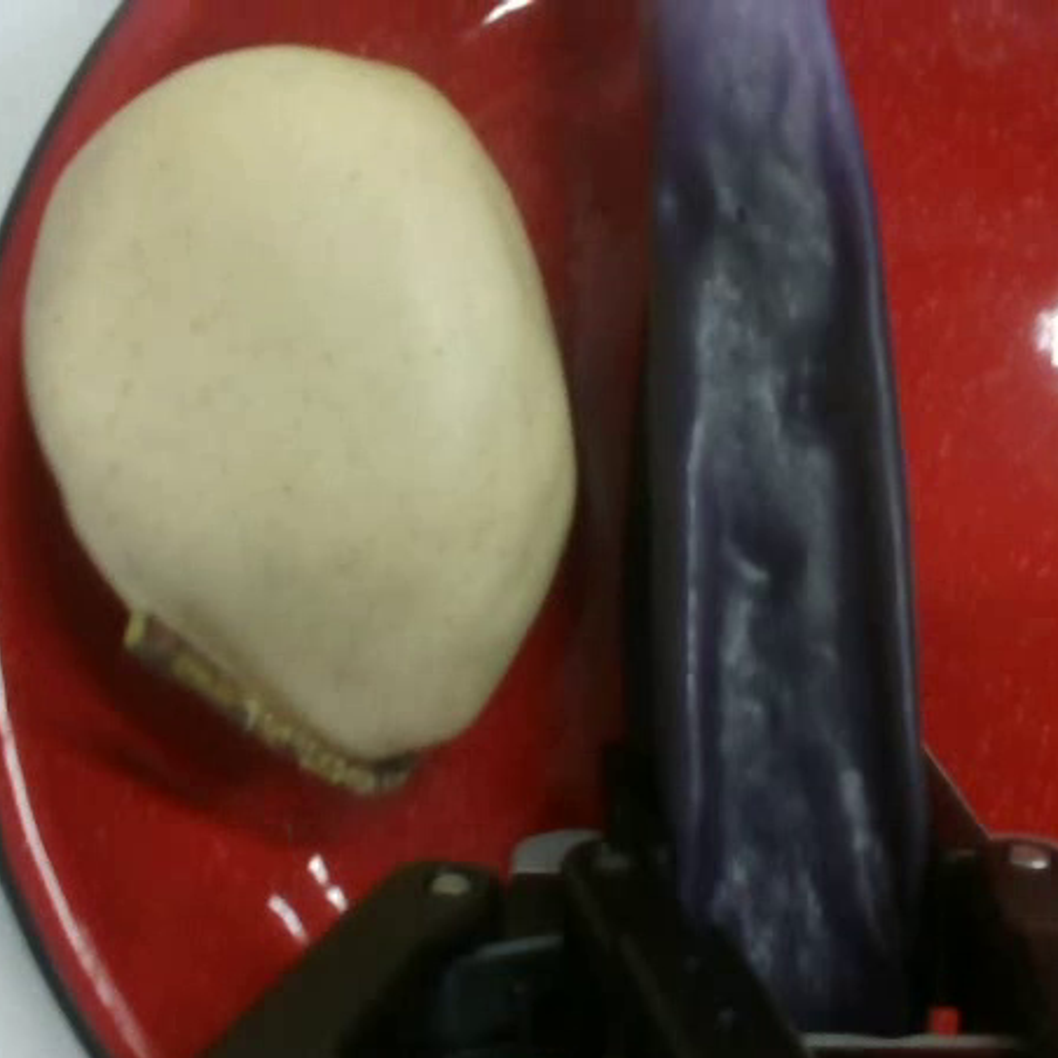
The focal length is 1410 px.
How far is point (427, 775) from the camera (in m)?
0.22
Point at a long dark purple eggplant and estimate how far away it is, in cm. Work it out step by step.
Location: (785, 661)
Endpoints: (647, 524), (904, 507)
Size in pixels = sqrt((904 - 647)^2 + (524 - 507)^2) = 258 px
Real size ≈ 2.9 cm
Distance = focal length * real size / size in pixels = 1410 * 2.9 / 258 = 15.8 cm
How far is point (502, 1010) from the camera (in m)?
0.13
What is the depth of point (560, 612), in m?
0.22
